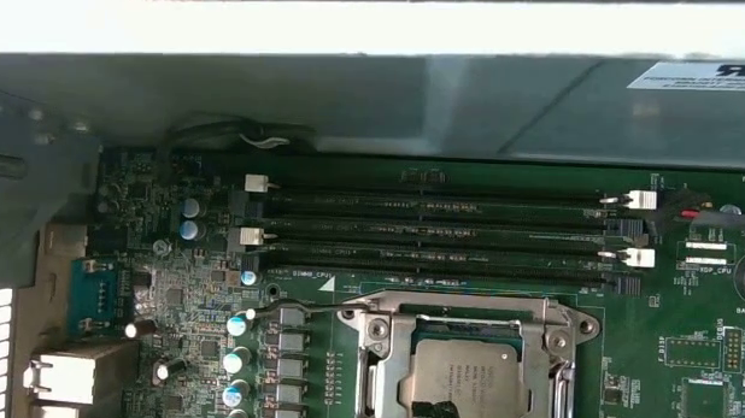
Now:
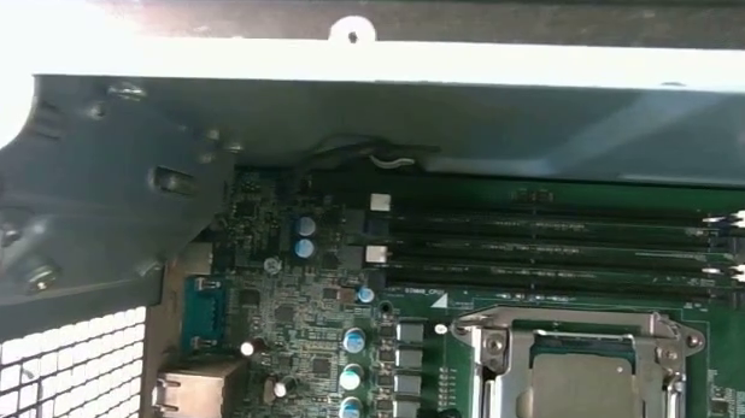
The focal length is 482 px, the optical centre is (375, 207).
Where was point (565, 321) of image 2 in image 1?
[455, 305]
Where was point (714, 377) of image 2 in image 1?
[608, 365]
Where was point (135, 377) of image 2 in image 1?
[0, 359]
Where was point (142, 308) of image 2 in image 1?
[8, 291]
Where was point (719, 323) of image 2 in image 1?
[615, 309]
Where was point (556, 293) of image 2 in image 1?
[446, 277]
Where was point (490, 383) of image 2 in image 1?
[372, 368]
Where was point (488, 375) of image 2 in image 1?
[373, 360]
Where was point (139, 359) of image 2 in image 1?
[4, 341]
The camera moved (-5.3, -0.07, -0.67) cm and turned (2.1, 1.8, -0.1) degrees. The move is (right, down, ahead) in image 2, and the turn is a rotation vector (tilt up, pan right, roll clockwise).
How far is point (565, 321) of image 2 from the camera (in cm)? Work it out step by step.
Match in image 1: (455, 305)
Lens distortion: small
With the camera's turn undone = (455, 305) rotated by (-2.1, -1.8, 0.1) degrees = (440, 323)
Disparity in x = 440 − 565 = -125 px
Pixels from centre = 440 − 375 = 65 px
Depth = (focal length × move right − pixels from centre × move ahead) / disparity = (482 × (-5.3) − 65 × (-0.67)) / (-125) = (-2554.6 − (-43.55)) / (-125) = -2511.05 / (-125) = 20.1 cm
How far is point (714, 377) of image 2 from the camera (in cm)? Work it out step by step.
Match in image 1: (608, 365)
Lens distortion: small
With the camera's turn undone = (608, 365) rotated by (-2.1, -1.8, 0.1) degrees = (592, 383)
Disparity in x = 592 − 714 = -122 px
Pixels from centre = 592 − 375 = 217 px
Depth = (focal length × move right − pixels from centre × move ahead) / disparity = (482 × (-5.3) − 217 × (-0.67)) / (-122) = (-2554.6 − (-145.39)) / (-122) = -2409.21 / (-122) = 19.7 cm
